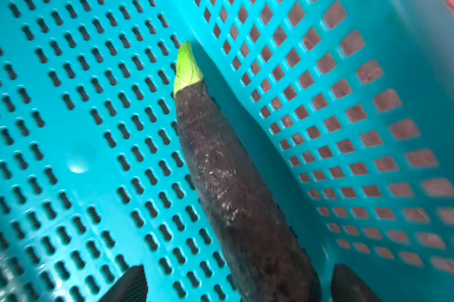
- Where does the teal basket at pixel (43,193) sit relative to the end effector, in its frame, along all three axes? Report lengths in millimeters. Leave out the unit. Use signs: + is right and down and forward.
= -110, 0, 49
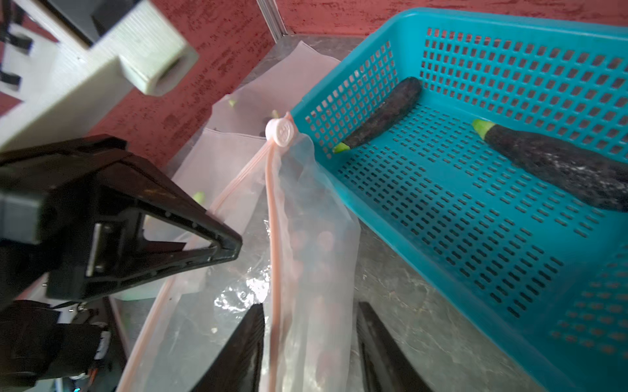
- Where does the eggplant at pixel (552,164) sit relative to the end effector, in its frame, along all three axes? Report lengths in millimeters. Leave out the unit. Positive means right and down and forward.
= 243, -12, 149
